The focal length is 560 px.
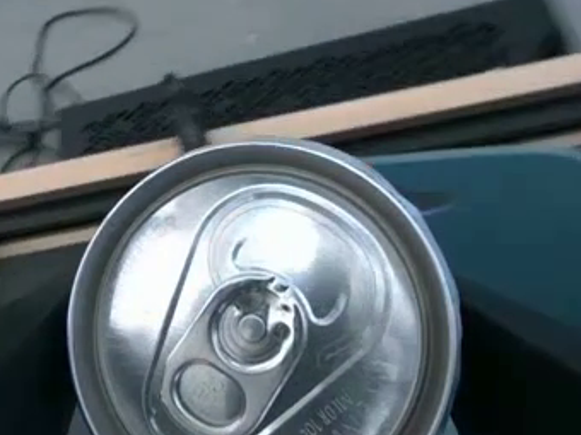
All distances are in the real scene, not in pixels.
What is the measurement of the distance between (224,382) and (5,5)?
1.627m

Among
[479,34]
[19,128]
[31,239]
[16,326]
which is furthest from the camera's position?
[19,128]

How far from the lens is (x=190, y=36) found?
1288 mm

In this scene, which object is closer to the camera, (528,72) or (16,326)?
(16,326)

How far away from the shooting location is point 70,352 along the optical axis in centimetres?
7.9

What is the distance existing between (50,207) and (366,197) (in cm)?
25.6

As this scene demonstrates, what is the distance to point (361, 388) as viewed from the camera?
81 mm

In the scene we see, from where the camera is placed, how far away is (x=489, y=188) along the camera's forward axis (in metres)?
0.180

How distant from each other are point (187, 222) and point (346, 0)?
129.9 centimetres

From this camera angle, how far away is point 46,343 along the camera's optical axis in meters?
0.077

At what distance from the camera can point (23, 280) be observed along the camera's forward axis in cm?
29.5

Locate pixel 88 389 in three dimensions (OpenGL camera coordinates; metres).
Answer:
(-0.030, -0.025, -0.078)

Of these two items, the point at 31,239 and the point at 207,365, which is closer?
the point at 207,365

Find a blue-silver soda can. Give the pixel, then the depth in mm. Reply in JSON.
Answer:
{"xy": [260, 335], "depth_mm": 82}

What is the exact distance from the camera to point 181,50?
4.190ft

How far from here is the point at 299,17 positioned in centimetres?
127.6

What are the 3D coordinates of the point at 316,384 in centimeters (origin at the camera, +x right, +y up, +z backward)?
(0.3, -2.4, -8.1)

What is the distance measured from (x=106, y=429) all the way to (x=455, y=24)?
2.061 ft
